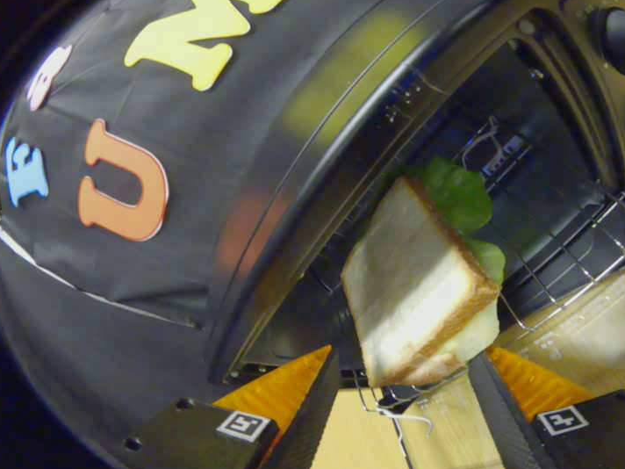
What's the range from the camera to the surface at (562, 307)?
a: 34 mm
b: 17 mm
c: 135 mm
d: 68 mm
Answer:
c
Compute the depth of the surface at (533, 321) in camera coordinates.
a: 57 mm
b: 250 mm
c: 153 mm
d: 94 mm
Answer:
c
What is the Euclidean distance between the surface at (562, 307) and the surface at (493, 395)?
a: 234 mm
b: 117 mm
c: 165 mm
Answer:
b
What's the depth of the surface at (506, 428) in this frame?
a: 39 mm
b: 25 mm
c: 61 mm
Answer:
c
